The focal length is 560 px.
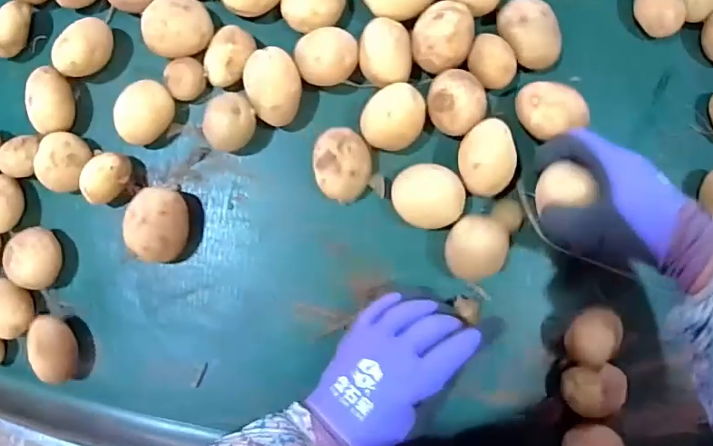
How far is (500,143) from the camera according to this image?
0.406 m

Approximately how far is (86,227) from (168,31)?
0.191 metres

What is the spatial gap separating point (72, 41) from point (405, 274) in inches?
13.62

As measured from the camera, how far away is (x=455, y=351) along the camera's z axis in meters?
0.376

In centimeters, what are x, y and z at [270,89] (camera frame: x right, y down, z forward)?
(-6.6, -10.2, 41.7)

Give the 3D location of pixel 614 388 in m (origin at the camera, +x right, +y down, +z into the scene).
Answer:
(0.216, 0.138, 0.415)

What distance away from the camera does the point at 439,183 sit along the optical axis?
421 mm

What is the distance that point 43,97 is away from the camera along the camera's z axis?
0.424 meters

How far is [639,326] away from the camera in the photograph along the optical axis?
46.2cm

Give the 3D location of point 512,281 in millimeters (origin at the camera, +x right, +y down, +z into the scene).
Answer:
(130, 49, 452)

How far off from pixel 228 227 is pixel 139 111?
0.406ft

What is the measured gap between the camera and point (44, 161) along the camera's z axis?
421 mm

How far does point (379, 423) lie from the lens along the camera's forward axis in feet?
1.214

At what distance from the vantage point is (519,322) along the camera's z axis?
449 millimetres

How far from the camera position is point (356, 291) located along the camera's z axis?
459 mm
